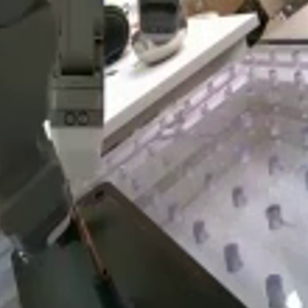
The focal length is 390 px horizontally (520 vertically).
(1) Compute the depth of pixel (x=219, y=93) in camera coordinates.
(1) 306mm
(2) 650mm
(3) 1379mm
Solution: (1)
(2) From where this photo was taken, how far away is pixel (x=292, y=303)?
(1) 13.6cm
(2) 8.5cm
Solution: (1)
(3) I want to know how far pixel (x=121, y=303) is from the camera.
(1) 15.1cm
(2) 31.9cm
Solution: (1)
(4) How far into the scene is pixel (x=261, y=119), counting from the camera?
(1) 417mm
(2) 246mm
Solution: (2)
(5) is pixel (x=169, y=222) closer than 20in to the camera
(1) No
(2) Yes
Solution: (2)
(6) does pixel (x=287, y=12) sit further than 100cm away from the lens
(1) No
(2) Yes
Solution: (2)
